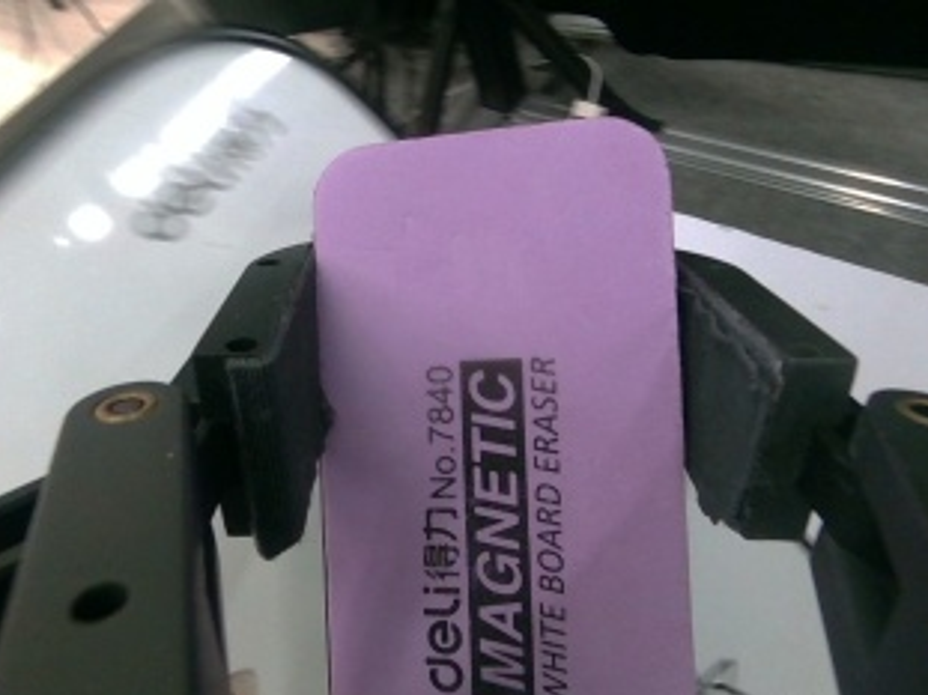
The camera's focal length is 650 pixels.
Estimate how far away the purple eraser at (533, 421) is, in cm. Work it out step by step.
Actual size ~ 5.3 cm
Opposite edges: (332, 431), (677, 415)
Apparent size = sqrt((677 - 332)**2 + (431 - 415)**2) = 345 px
Depth = focal length * actual size / apparent size = 650 * 5.3 / 345 = 10.0 cm
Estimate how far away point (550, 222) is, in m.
0.094
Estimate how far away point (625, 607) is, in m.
0.095
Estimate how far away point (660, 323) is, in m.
0.094
